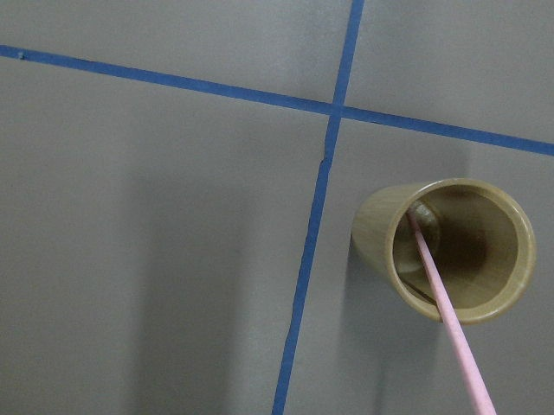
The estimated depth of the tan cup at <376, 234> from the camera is 24.9 cm.
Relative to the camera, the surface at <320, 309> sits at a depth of 35.3 cm.
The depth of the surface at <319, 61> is 35.2 cm.
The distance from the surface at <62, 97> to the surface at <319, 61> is 23.2 cm.
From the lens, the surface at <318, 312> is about 35.3 cm away.
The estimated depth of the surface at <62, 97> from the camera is 35.8 cm.
